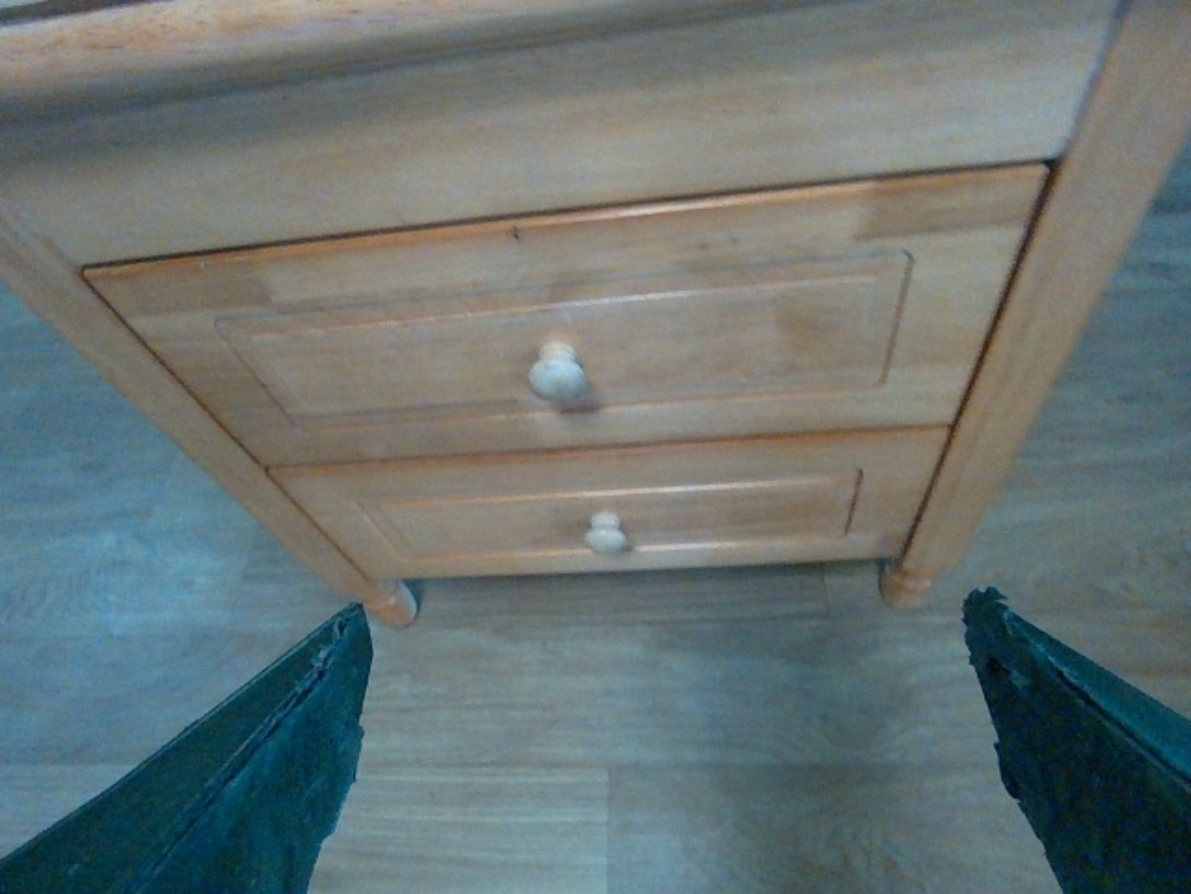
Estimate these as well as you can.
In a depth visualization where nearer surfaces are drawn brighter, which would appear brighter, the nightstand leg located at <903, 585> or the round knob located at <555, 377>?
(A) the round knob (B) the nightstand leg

(A)

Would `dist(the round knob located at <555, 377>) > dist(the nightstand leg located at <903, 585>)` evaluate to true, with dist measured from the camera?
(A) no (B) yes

(A)

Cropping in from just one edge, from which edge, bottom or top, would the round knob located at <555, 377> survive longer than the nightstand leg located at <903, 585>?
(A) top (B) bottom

(B)

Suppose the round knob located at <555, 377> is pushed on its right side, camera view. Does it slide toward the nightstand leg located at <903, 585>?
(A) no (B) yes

(A)

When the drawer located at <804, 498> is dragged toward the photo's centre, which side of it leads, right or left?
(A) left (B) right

(A)

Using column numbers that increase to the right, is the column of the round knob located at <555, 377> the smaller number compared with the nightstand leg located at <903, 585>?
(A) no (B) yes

(B)

